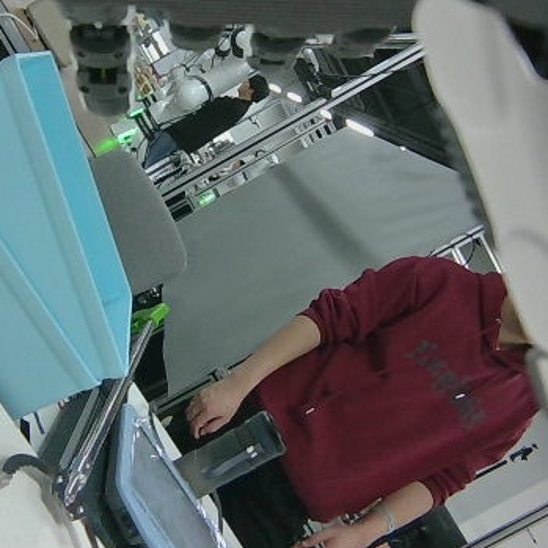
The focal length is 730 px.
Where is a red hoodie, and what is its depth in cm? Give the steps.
Location: (407, 396)
Edges: (358, 279), (437, 504)
Size in pixels = √((437 − 358)² + (504 − 279)²) = 238 px
Physical size ≈ 50.4 cm
Depth = focal length × physical size ÷ size in pixels = 730 × 50.4 ÷ 238 = 154.6 cm
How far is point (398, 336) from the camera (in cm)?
159.0
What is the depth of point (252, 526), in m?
1.62
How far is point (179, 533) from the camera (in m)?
0.91
